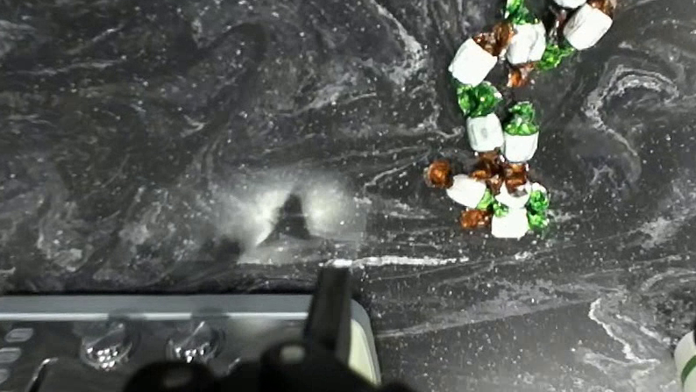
Depth reading at the wrapped sweets at x=484, y=132, in m?
0.364
Tell me the distance from the viewpoint to the point at x=495, y=319. [m]
0.466
Judge whether the point at x=294, y=171 lies more than 0.78 meters away from the camera. Yes or no?
no
